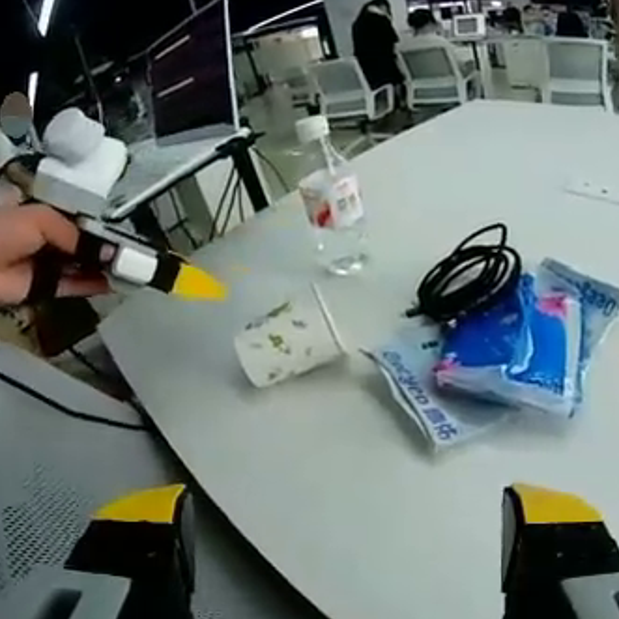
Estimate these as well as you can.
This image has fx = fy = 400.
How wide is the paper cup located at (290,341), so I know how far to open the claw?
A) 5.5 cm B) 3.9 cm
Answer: A
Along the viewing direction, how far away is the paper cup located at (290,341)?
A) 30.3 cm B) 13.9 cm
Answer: A
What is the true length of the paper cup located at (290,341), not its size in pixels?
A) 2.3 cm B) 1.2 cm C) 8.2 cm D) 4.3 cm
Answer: C
